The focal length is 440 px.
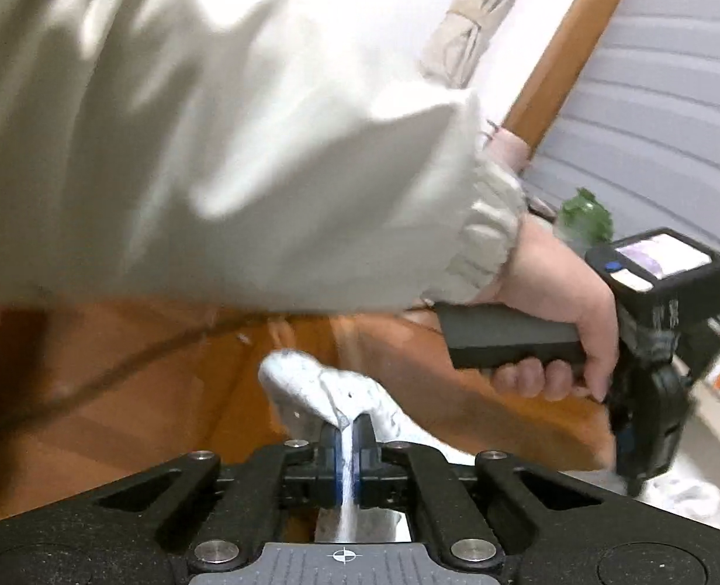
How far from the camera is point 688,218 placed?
1.817 ft

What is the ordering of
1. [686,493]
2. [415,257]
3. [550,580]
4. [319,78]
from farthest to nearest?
[686,493] > [415,257] > [319,78] > [550,580]

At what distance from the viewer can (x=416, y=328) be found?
376 millimetres

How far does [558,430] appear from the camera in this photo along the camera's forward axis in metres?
0.34

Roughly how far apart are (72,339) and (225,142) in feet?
4.15

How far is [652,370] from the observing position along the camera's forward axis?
0.681 ft

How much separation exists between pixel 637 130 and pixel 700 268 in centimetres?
69.5

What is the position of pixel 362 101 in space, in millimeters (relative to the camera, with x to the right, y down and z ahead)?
(1, -71, 152)

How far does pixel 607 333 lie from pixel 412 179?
138 millimetres

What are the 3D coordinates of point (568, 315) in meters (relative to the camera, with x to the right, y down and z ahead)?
(0.113, 0.011, 0.218)

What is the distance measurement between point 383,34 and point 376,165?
1604mm

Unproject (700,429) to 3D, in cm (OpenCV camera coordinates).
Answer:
(40.2, 15.2, 38.2)

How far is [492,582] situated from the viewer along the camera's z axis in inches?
1.88

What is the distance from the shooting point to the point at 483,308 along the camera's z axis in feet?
0.76

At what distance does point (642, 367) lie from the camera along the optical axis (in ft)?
0.69

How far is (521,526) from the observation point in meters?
0.06

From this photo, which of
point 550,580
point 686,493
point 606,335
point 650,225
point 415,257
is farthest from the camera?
point 650,225

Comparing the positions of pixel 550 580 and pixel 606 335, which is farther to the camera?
pixel 606 335

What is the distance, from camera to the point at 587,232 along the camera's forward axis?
555mm

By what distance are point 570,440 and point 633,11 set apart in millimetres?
1061

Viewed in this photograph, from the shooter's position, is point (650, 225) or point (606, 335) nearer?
point (606, 335)

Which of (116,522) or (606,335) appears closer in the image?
(116,522)

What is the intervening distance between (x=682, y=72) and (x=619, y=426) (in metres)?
0.80
